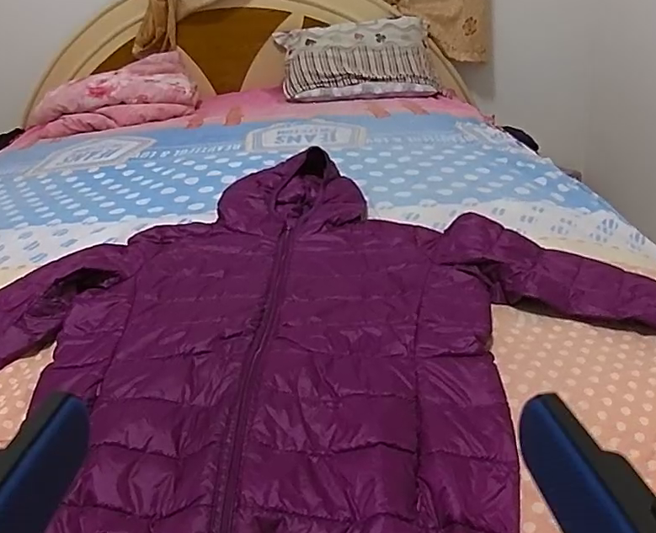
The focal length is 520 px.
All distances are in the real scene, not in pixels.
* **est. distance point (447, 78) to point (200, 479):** 2.02 metres
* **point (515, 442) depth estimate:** 0.36 metres
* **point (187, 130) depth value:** 1.46 metres
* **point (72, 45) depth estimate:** 1.92 metres
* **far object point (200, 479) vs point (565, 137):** Point (565, 137)
